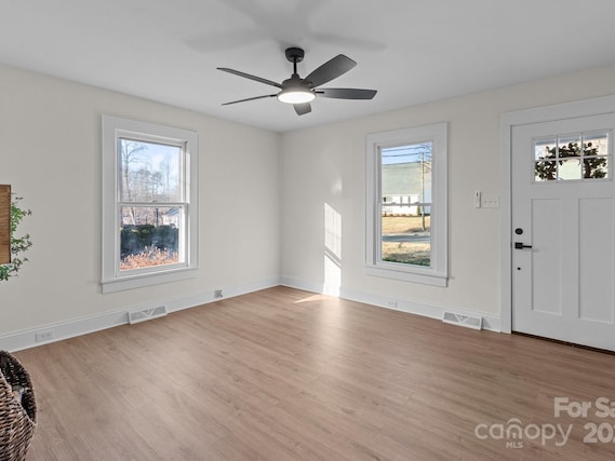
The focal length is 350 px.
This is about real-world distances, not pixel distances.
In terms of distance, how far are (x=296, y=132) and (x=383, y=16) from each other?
3.34 meters

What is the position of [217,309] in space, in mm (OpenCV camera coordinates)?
(-1178, 1041, 4659)

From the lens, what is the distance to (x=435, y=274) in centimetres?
421

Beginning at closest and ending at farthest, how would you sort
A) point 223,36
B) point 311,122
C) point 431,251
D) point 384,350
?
point 223,36 < point 384,350 < point 431,251 < point 311,122

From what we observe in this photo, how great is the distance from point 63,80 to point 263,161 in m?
2.73

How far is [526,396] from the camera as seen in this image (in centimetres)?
243

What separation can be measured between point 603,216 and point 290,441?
10.9 ft

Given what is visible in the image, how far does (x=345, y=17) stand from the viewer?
96.0 inches

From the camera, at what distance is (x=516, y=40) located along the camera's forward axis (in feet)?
8.77

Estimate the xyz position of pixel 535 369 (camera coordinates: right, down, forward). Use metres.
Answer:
(1.89, 1.16, 2.83)

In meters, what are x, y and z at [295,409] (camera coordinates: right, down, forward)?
(-0.08, 1.20, 2.35)

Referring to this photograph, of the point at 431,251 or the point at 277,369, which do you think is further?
the point at 431,251

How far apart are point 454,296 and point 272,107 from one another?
322cm

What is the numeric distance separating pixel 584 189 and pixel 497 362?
1822 mm

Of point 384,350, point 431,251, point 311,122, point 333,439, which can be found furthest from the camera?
point 311,122

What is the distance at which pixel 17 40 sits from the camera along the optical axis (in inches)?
111

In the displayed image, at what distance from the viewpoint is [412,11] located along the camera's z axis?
7.68 feet

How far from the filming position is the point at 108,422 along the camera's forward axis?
7.36ft

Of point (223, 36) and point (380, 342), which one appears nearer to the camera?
point (223, 36)

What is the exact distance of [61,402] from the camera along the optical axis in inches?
97.8

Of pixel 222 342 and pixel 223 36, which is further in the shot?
pixel 222 342

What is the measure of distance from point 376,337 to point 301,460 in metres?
1.90

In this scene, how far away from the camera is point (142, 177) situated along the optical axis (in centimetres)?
435
